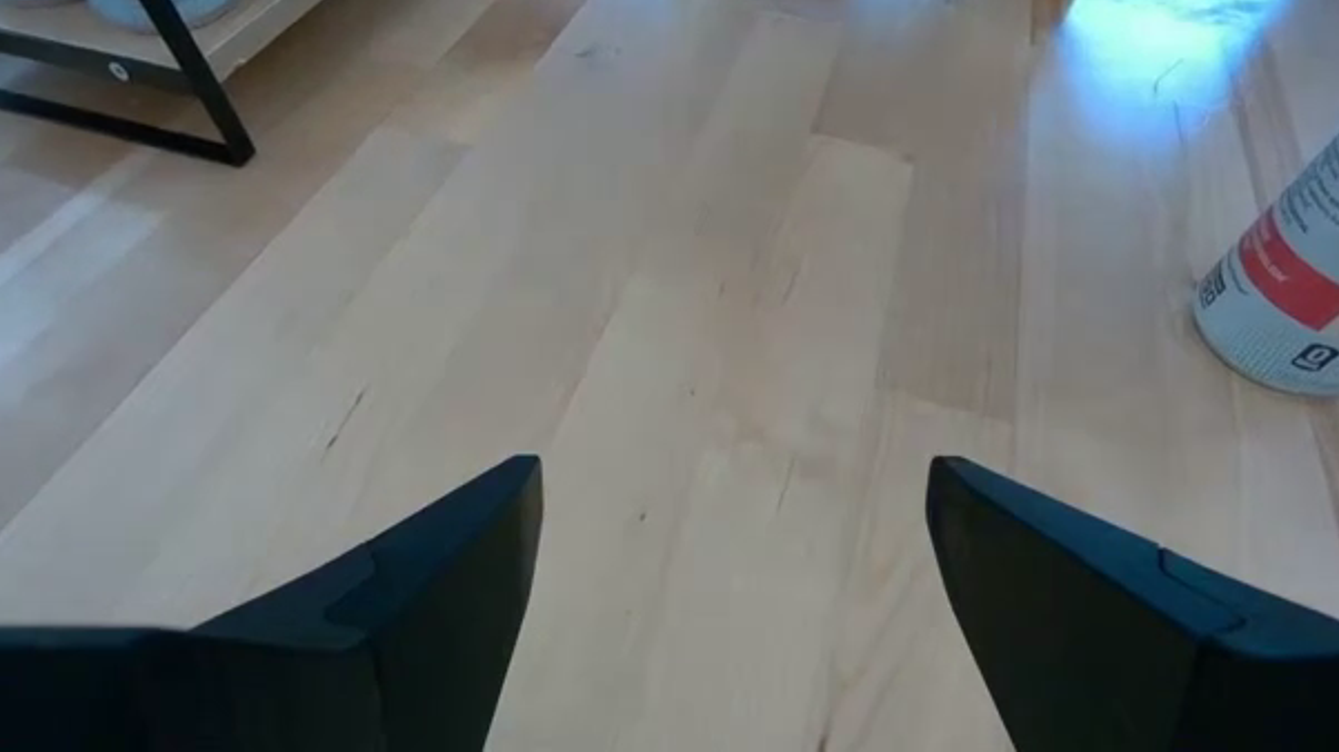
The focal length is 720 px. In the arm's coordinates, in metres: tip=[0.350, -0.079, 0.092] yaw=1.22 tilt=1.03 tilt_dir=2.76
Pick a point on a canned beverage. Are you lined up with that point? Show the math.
Canned beverage: pixel (1277, 305)
Going straight down, the gripper lands at: (687, 671)
Offset right in the image: about 0.185 m
Offset up in the image: about 0.100 m
Image right, in the arm's axes = (cos(yaw), sin(yaw)) = (cos(1.22), sin(1.22)) = (0.344, 0.939)
Image up, in the arm's axes = (-sin(yaw), cos(yaw)) = (-0.939, 0.344)
Move = offset right * image right + offset up * image up = 0.185 * (0.344, 0.939) + 0.100 * (-0.939, 0.344) = (-0.030, 0.208) m
New position = tip + move = (0.350, -0.079) + (-0.030, 0.208) = (0.320, 0.129) m
Distance to move = sqrt((-0.030)^2 + 0.208^2) = 0.210 m
Lined up (within 0.02 m)? 0.210 >= 0.02, so no
